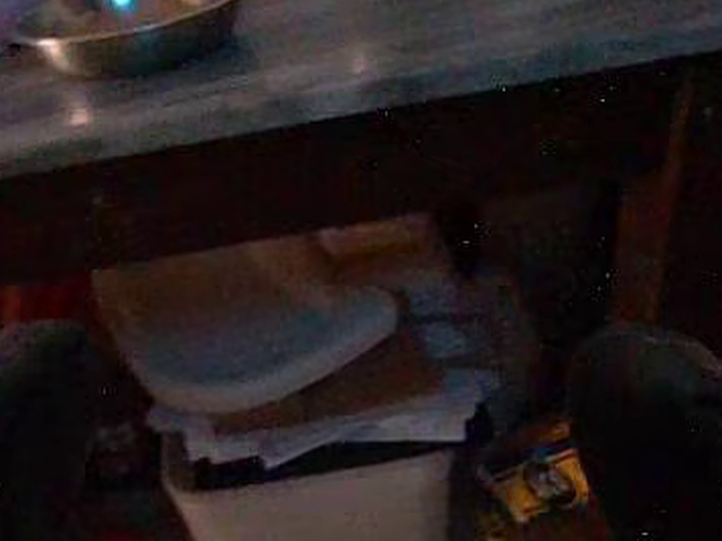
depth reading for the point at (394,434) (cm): 85.0
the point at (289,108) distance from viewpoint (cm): 39.0
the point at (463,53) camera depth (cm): 40.2
